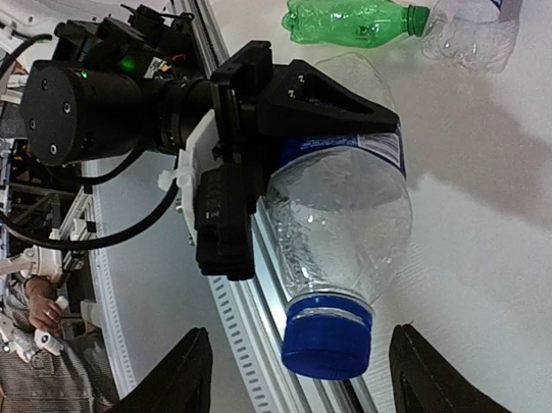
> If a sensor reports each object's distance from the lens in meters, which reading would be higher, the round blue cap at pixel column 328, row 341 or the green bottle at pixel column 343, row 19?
the green bottle
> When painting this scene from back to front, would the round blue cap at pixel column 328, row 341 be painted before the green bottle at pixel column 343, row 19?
no
